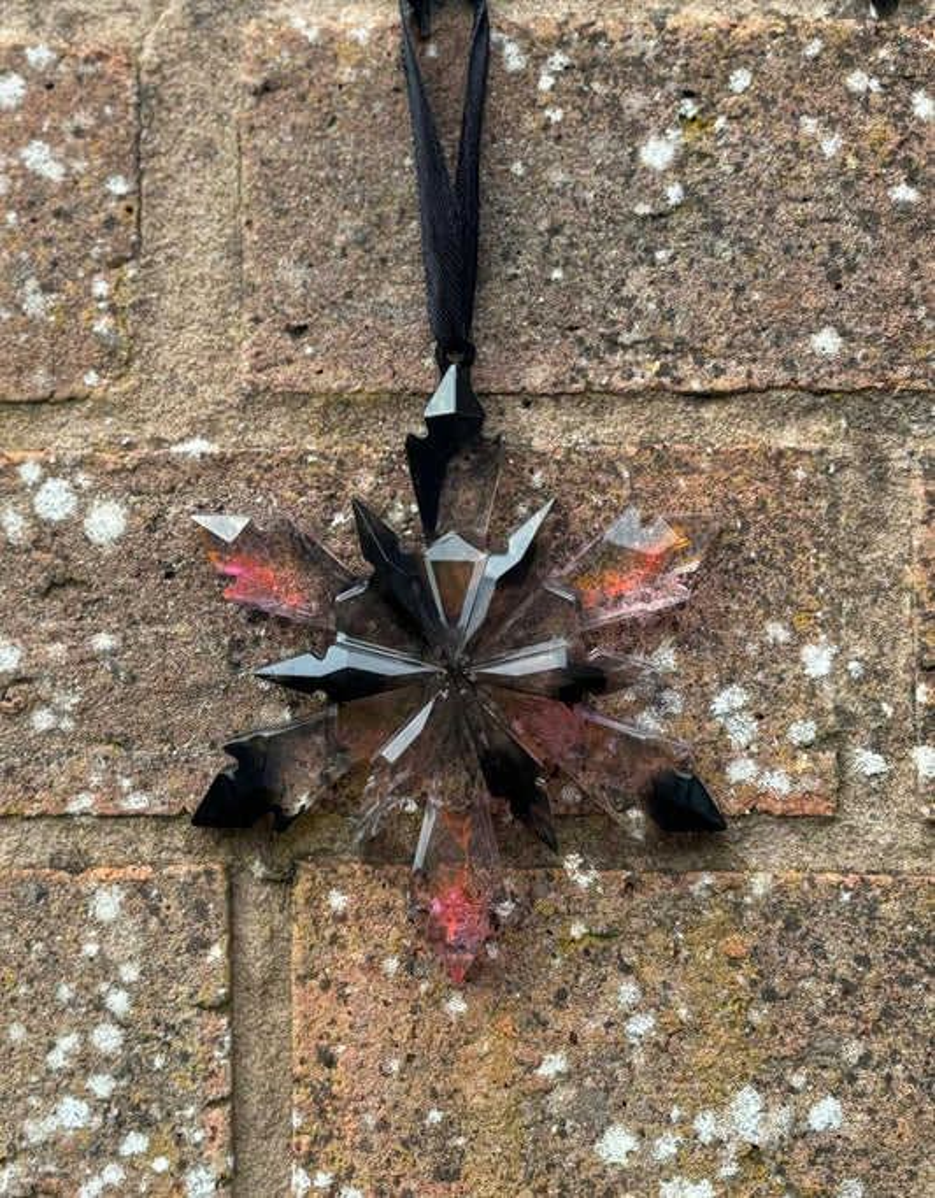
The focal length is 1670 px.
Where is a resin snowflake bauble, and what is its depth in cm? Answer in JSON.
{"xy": [456, 676], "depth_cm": 28.8}
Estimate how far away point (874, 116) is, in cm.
30.1
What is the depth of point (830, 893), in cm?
29.3
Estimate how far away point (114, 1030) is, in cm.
29.5
